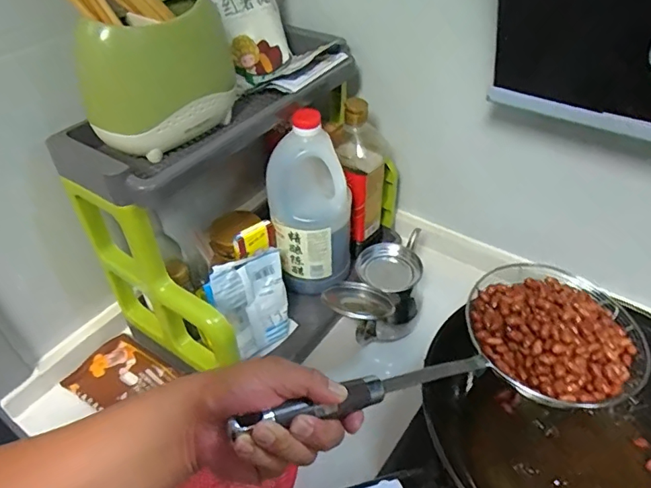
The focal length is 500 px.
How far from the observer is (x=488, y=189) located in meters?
0.90

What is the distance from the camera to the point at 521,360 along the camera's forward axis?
47.6 centimetres

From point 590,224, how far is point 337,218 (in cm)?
44.9

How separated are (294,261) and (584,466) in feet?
1.42

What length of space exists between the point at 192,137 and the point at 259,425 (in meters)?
0.35

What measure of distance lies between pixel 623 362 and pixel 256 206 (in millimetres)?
629

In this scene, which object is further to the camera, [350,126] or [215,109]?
[350,126]

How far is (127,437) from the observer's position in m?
0.34

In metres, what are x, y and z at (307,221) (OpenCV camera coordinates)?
(-0.025, -0.031, 0.682)

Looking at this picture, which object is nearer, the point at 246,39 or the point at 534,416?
the point at 534,416

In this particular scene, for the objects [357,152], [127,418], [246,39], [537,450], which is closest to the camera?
[127,418]

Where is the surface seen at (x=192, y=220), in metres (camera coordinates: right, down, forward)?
(-0.229, -0.041, 0.852)

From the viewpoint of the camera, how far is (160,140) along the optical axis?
0.53 m

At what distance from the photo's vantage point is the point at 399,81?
79.9cm

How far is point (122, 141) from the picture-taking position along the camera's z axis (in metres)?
0.51

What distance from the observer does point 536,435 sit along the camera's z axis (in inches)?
21.32

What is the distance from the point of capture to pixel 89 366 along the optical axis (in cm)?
67.5

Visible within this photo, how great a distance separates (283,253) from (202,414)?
0.40 m

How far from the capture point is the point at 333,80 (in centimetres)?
69.6

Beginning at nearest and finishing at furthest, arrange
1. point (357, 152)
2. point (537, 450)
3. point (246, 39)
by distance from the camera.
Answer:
point (537, 450)
point (246, 39)
point (357, 152)

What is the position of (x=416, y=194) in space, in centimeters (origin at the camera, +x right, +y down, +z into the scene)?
(16.9, -9.2, 92.1)

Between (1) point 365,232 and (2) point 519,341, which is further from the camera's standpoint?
(1) point 365,232

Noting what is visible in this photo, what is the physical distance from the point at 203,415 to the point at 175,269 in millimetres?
314
